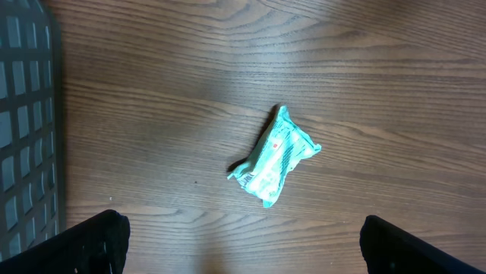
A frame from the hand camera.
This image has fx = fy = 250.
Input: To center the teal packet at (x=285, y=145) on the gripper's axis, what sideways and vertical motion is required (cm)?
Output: right: 5.4 centimetres; down: 7.4 centimetres
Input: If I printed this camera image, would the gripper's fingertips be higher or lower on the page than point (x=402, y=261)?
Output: higher
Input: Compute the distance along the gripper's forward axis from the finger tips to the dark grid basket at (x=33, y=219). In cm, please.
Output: approximately 10.6 centimetres
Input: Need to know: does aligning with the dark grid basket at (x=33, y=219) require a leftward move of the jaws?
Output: yes
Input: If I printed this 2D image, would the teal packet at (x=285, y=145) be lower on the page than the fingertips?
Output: no
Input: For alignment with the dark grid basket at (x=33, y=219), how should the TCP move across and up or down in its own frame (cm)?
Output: left: 20.3 centimetres; down: 10.3 centimetres
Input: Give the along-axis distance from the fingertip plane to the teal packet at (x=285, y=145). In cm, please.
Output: approximately 20.5 centimetres
